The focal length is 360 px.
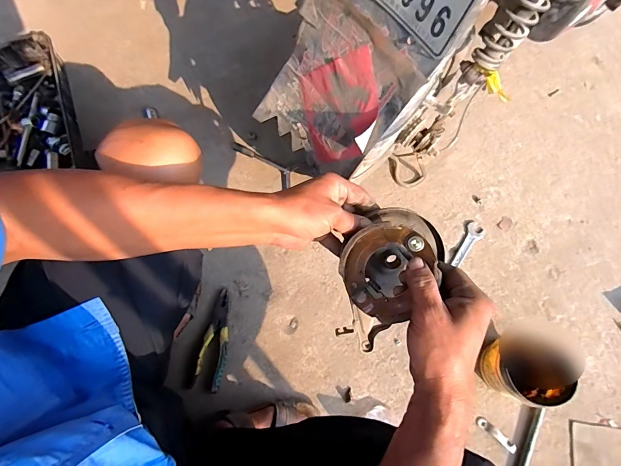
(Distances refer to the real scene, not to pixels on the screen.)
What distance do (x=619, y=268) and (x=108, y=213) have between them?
92.9 cm

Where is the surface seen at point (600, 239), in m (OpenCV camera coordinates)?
(0.617, 0.015, 0.763)

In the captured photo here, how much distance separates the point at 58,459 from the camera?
0.226 metres

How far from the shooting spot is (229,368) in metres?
0.667

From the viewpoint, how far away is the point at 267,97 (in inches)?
21.03

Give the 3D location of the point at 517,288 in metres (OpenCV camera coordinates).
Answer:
(0.422, 0.113, 0.732)

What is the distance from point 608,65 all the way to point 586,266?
54.0cm

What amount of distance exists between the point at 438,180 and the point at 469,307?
0.537 meters

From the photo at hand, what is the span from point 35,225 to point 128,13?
2.635 feet

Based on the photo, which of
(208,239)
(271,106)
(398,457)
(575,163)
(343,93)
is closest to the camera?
(398,457)

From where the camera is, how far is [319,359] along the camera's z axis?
0.683 metres

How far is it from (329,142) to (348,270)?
0.191m

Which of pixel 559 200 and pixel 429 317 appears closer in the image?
pixel 429 317

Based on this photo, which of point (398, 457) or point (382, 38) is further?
point (382, 38)

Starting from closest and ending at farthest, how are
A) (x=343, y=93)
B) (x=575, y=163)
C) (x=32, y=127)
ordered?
(x=343, y=93), (x=32, y=127), (x=575, y=163)

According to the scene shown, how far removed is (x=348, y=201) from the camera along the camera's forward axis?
0.407 meters

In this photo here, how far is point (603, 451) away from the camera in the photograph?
0.637m

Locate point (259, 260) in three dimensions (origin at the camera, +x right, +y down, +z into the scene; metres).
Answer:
(-0.103, 0.056, 0.725)

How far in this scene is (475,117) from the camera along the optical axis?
2.740 feet

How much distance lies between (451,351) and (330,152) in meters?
0.296

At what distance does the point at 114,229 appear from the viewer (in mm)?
334

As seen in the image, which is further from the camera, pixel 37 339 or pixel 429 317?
pixel 37 339

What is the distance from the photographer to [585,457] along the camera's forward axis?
25.09 inches
